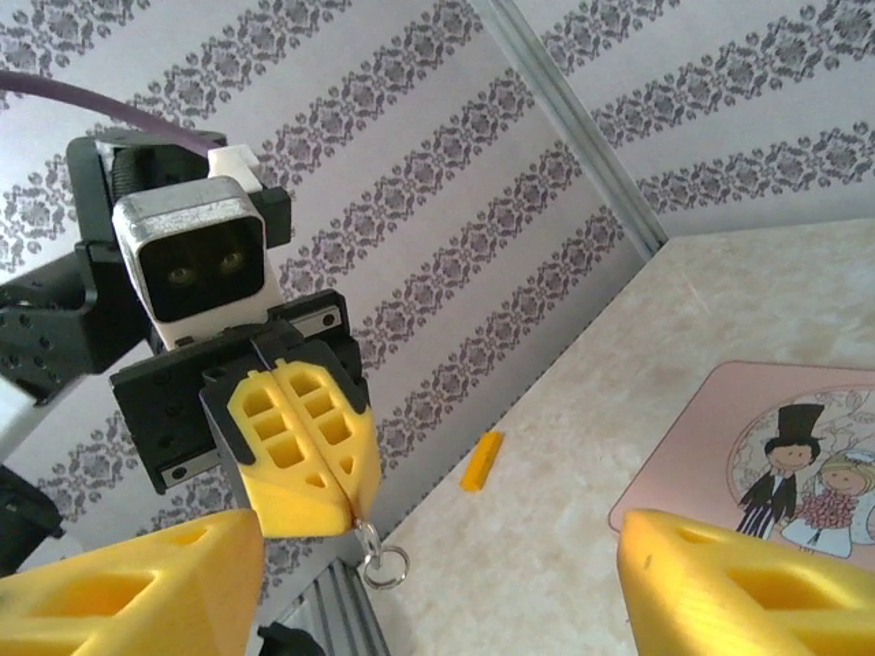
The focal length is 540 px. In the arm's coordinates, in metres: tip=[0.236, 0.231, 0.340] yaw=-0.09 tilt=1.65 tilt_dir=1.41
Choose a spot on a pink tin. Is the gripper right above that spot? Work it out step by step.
Pink tin: pixel (766, 479)
Spot straight below the gripper: below the image
Gap right in the image ≈ 0.078 m
Gap up in the image ≈ 0.212 m
Image right, in the arm's axes = (cos(yaw), sin(yaw)) = (cos(-0.09), sin(-0.09)) = (0.996, -0.090)
Image up, in the arm's axes = (-sin(yaw), cos(yaw)) = (0.090, 0.996)
Move = gap right × image right + gap up × image up = 0.078 × (0.996, -0.090) + 0.212 × (0.090, 0.996) = (0.097, 0.204) m
Target = tip + move = (0.236, 0.231) + (0.097, 0.204) = (0.333, 0.435) m
Length of the move = √(0.097² + 0.204²) = 0.226 m
Lined up (within 0.02 m)? 0.226 ≥ 0.02, so no
